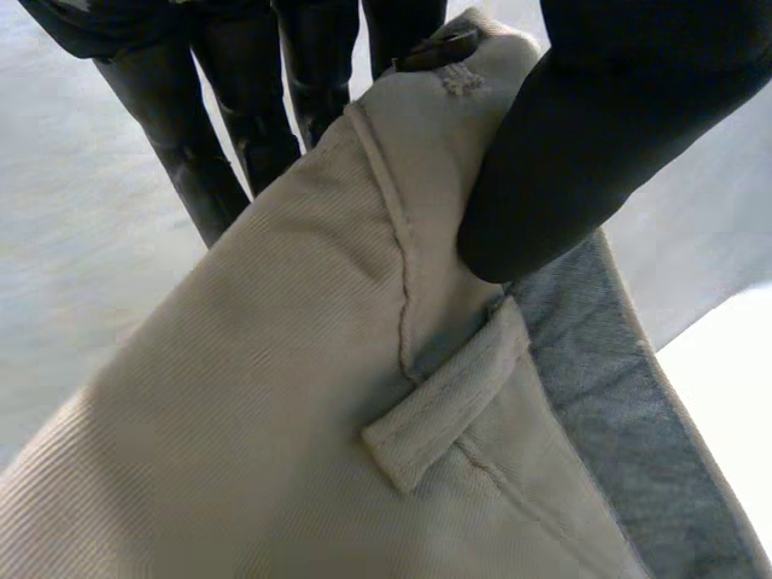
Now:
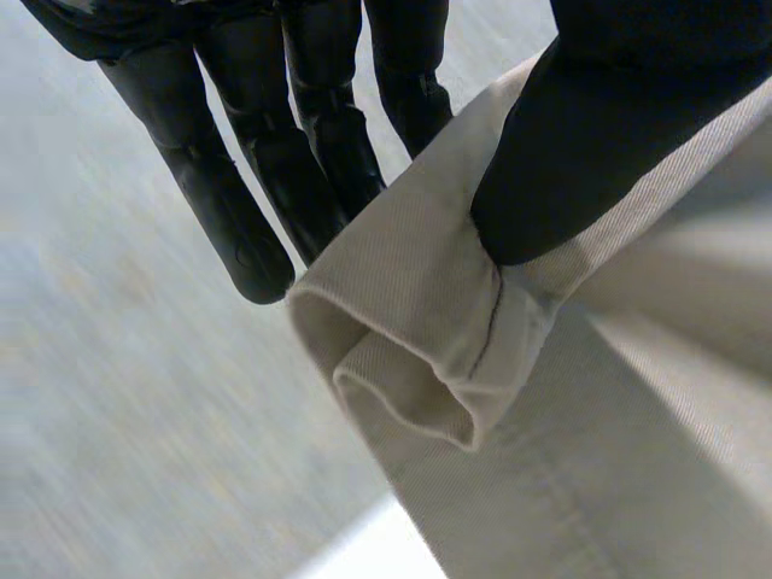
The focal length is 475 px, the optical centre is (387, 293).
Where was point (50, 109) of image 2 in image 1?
[76, 170]
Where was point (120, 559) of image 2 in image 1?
out of view
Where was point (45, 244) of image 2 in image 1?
[45, 292]
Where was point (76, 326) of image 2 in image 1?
[59, 376]
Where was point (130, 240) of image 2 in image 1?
[128, 297]
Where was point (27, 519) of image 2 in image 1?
out of view
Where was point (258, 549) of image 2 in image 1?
out of view
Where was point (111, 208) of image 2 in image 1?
[116, 264]
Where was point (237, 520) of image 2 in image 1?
out of view
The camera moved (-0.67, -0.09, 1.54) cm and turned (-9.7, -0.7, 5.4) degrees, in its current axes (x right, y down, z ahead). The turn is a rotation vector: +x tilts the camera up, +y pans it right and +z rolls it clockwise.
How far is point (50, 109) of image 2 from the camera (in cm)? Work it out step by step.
Same point in image 1: (76, 170)
Lens distortion: small
With the camera's turn undone = (76, 170) rotated by (9.7, 0.7, -5.4) degrees = (53, 113)
Shift in y = 113 - 109 = 4 px, too small to triangulate
Estimated depth ≈ 52.1 cm
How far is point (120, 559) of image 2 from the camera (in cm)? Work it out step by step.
Same point in image 1: out of view, so can't triangulate
Estimated depth ≈ 52.5 cm
